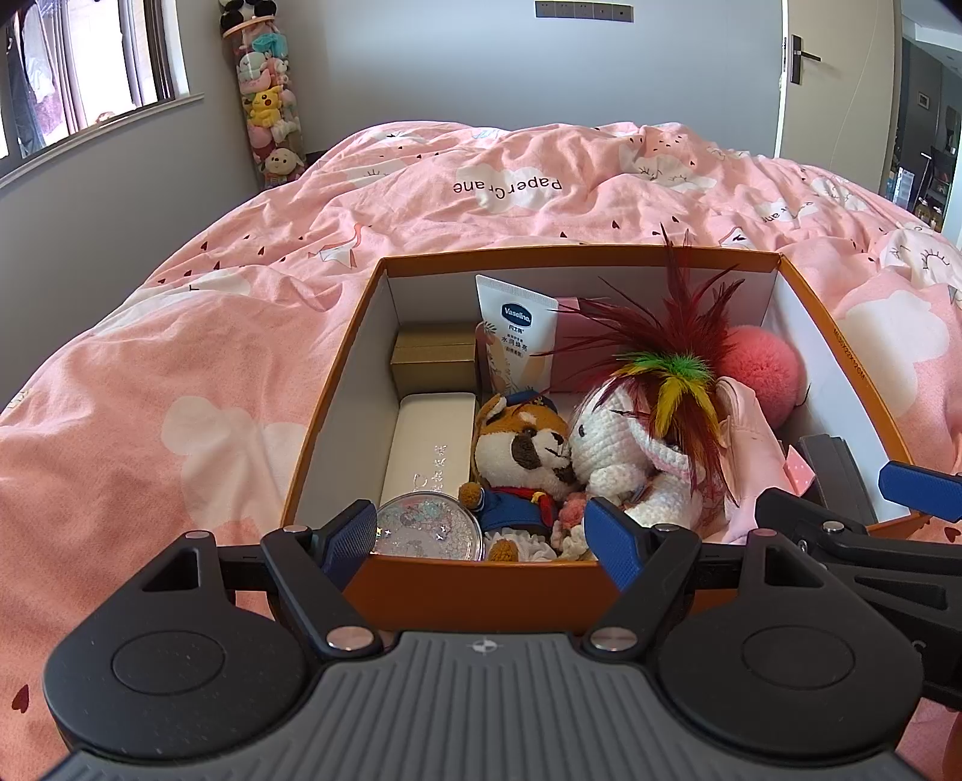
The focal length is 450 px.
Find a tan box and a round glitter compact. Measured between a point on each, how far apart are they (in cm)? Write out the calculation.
Tan box: pixel (436, 361), depth ≈ 30.5 cm
Round glitter compact: pixel (430, 526), depth ≈ 23.8 cm
Offset in the image plane ≈ 9.6 cm
Depth offset = 30.5 - 23.8 = 6.7 cm
Distance = √(offset in the image plane² + depth offset²) = √(9.6² + 6.7²) = 11.7 cm
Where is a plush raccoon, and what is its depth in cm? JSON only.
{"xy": [523, 445], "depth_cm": 24.7}
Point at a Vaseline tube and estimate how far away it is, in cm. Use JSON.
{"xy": [520, 337], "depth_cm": 28.0}
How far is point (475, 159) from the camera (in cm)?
66.5
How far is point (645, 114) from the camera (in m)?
1.68
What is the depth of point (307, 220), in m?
0.64
